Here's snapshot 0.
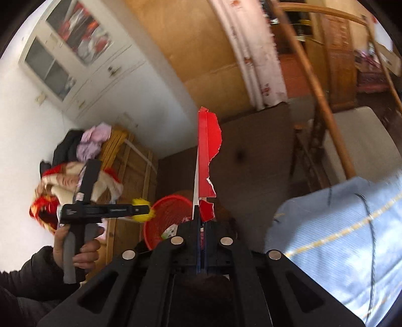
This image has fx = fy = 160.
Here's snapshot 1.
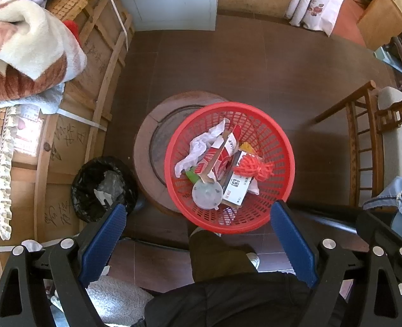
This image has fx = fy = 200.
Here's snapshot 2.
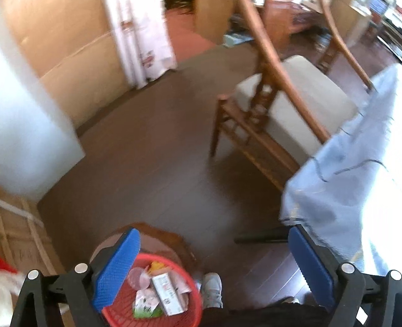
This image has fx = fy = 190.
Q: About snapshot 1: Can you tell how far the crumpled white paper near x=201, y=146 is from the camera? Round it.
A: 0.34 m
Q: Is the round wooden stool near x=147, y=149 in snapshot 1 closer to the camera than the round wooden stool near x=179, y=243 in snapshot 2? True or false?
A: true
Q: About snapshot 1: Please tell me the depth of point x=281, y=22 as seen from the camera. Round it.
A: 1.07 m
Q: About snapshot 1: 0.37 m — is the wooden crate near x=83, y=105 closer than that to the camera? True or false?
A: false
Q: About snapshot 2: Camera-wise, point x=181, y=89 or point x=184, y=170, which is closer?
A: point x=184, y=170
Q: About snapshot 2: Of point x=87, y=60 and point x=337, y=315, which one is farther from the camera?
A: point x=87, y=60
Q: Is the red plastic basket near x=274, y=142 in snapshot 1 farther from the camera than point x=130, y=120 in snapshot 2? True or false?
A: false
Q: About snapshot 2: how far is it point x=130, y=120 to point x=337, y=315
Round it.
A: 1.30 m
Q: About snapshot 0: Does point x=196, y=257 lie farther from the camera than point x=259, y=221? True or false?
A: false
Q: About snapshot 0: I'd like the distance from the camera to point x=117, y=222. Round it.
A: 0.83 m
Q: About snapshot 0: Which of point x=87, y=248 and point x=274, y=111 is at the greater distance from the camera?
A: point x=274, y=111
